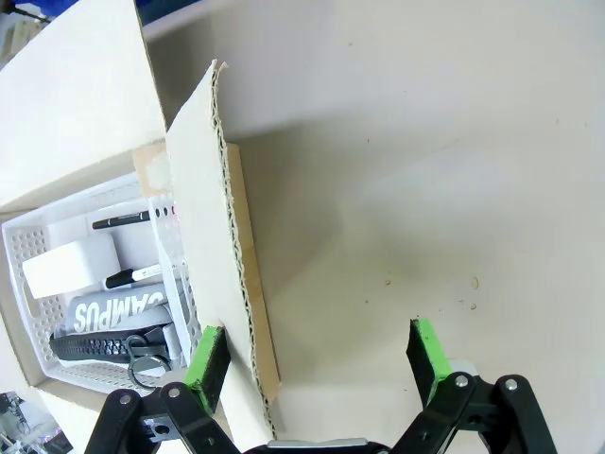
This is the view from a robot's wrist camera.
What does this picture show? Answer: A robot gripper with green-lined fingers is over a pale surface beside an open cardboard box holding a white basket with pens, a white block-like item, a grey item marked CAMPUS and a black strap.
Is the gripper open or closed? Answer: It is wide open.
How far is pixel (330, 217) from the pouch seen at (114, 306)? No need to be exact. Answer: about 228 millimeters
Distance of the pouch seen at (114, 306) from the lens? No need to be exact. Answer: about 300 millimeters
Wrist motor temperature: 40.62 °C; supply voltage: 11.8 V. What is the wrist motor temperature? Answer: The wrist motor temperature is 40.62 °C.
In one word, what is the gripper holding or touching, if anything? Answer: Cardboard
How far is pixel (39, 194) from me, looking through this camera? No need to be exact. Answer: about 284 millimeters
